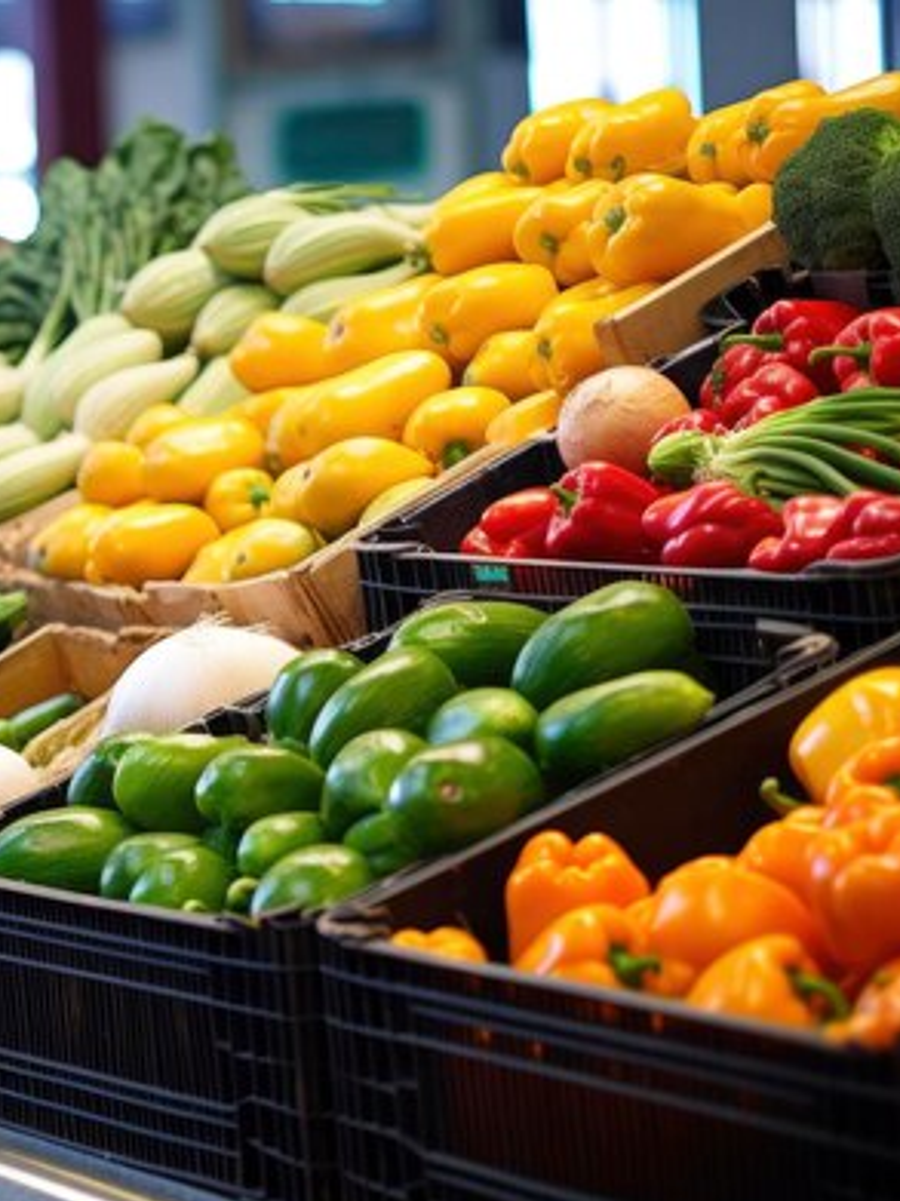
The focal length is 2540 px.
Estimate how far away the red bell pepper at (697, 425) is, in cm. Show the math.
Endpoints: (651, 440), (730, 427)
Physical span ≈ 9.0 cm
Span in the image = √((730 - 651)² + (440 - 427)²) = 80 px
Distance = focal length × physical span / span in the image = 2540 × 9.0 / 80 = 285.8 cm
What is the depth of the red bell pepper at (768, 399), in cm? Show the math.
Endpoints: (718, 413), (808, 377)
Physical span ≈ 10.7 cm
Span in the image = √((808 - 718)² + (413 - 377)²) = 97 px
Distance = focal length × physical span / span in the image = 2540 × 10.7 / 97 = 280.2 cm
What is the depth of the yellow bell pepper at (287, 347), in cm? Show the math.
Endpoints: (227, 356), (330, 356)
Physical span ≈ 14.8 cm
Span in the image = 330 - 227 = 103 px
Distance = focal length × physical span / span in the image = 2540 × 14.8 / 103 = 365.0 cm
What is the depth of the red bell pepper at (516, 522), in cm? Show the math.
Endpoints: (462, 550), (555, 488)
Physical span ≈ 12.4 cm
Span in the image = √((555 - 462)² + (550 - 488)²) = 112 px
Distance = focal length × physical span / span in the image = 2540 × 12.4 / 112 = 281.2 cm
